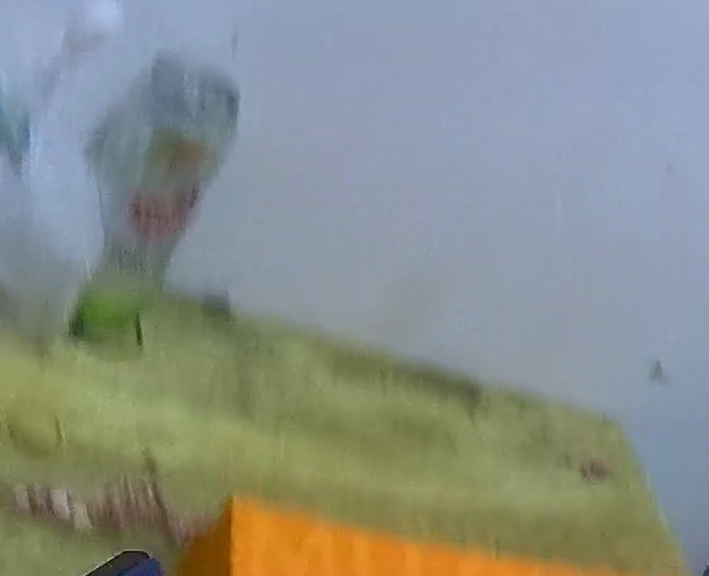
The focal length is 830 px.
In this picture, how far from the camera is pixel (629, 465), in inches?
27.6

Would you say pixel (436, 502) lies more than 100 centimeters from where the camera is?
no

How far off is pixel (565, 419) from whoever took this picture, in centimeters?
70.1

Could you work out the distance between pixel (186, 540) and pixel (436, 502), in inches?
7.5

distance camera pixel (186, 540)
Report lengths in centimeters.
41.3

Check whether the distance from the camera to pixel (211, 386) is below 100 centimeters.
yes

